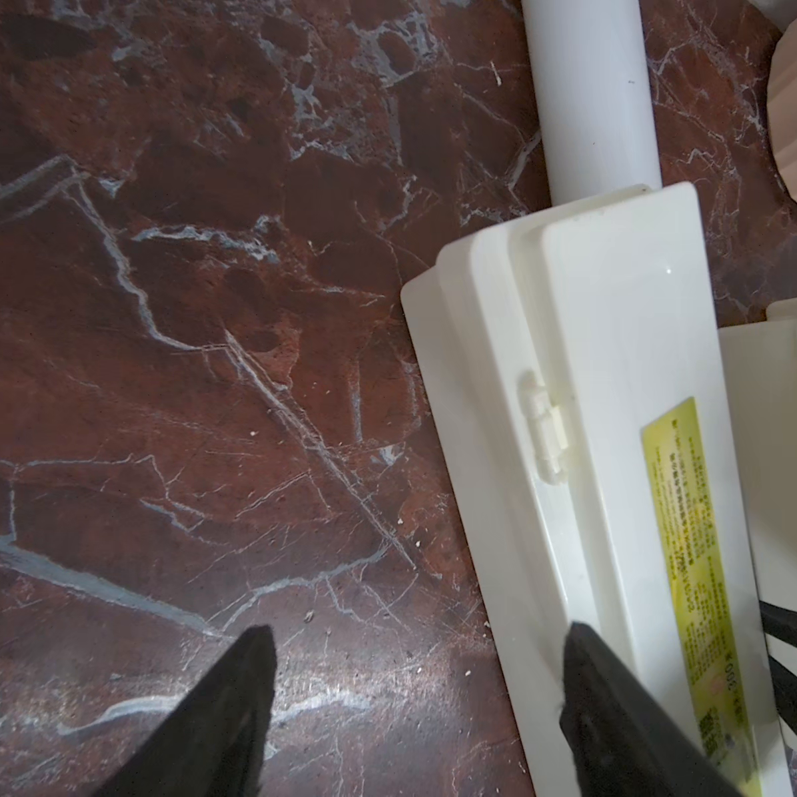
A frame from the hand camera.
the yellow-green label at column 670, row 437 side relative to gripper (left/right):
right
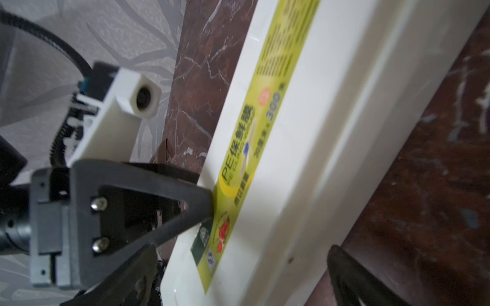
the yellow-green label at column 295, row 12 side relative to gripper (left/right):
right
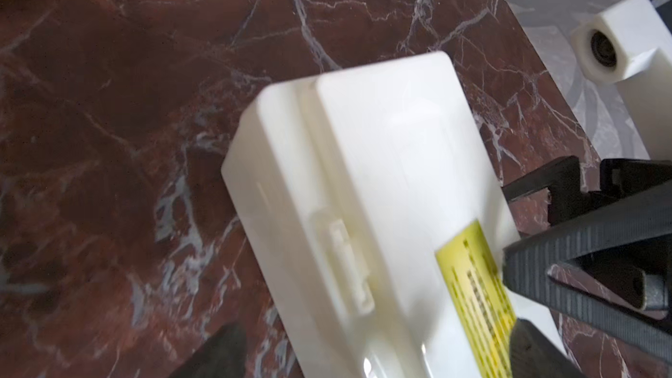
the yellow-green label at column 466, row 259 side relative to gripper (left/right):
right
